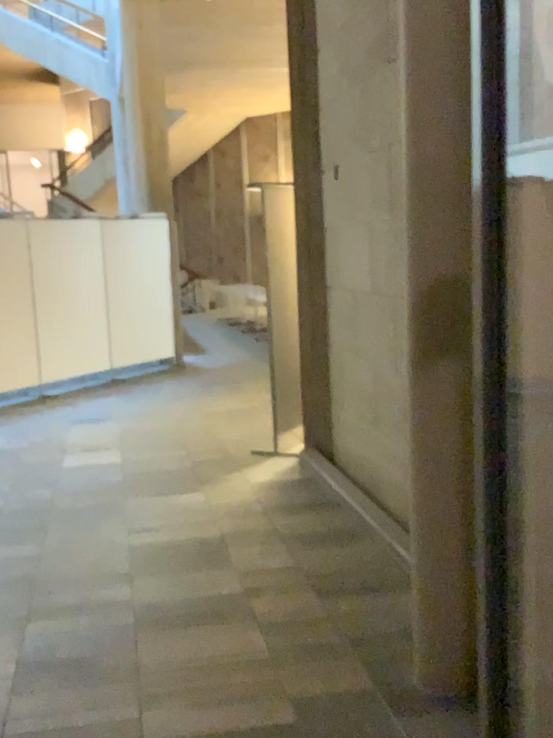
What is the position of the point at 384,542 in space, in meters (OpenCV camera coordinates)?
(0.55, 0.88, 4.69)

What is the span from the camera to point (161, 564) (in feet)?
14.7

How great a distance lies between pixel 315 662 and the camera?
338 centimetres

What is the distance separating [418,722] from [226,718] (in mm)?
621

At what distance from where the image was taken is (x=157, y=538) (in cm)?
487

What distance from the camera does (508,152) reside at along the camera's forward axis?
203 centimetres

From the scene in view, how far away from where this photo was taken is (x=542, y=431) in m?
2.04

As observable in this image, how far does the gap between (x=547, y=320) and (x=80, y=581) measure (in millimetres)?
2953

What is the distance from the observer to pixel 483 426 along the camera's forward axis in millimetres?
2250

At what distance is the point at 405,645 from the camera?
350 centimetres

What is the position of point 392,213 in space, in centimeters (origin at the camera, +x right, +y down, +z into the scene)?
(60, -81, 484)

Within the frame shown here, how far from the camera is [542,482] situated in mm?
2062

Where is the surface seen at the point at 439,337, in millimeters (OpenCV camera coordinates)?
(522, -101, 2974)

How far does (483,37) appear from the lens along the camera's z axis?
1968 mm
